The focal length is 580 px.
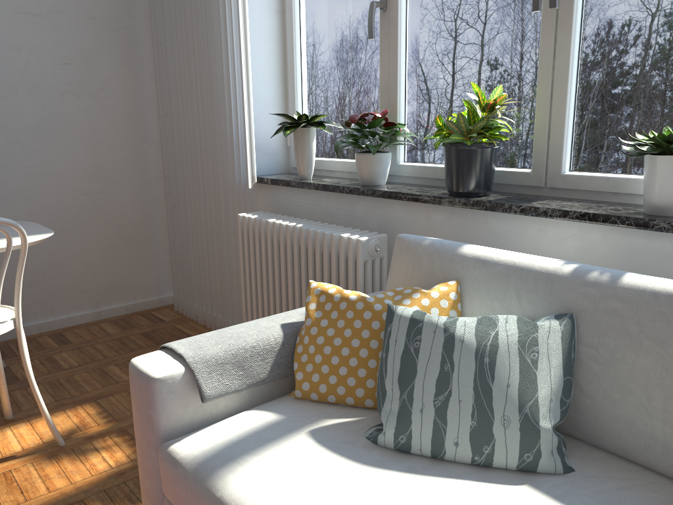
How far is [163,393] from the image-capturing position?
4.73 ft

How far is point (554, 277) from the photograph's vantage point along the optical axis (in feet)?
4.69

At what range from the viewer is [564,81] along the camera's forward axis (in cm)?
189

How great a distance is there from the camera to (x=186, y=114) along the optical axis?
130 inches

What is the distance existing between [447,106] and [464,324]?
123 centimetres

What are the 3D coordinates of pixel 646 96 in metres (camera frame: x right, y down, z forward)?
(0.93, -0.50, 1.75)

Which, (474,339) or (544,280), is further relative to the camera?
(544,280)

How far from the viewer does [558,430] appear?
55.3 inches

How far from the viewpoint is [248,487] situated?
4.04 ft

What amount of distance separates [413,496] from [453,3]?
1.82 meters

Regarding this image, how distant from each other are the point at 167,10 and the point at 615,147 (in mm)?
2513

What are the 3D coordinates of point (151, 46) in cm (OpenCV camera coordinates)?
(-115, -135, 364)

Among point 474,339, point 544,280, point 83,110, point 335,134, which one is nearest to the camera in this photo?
point 474,339

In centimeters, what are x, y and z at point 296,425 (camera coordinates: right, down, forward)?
(-10, 40, 145)

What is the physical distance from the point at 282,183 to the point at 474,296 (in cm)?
142

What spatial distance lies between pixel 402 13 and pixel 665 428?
6.06 ft

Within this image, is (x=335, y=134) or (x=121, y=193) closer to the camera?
(x=335, y=134)

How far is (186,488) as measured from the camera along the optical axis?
1321 mm

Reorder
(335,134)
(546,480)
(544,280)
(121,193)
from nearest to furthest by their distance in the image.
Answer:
(546,480), (544,280), (335,134), (121,193)

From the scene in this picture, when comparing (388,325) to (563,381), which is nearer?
(563,381)

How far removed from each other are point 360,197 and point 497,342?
1.22 m

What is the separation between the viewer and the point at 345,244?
2.21 m

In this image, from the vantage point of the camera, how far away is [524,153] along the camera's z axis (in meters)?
2.09
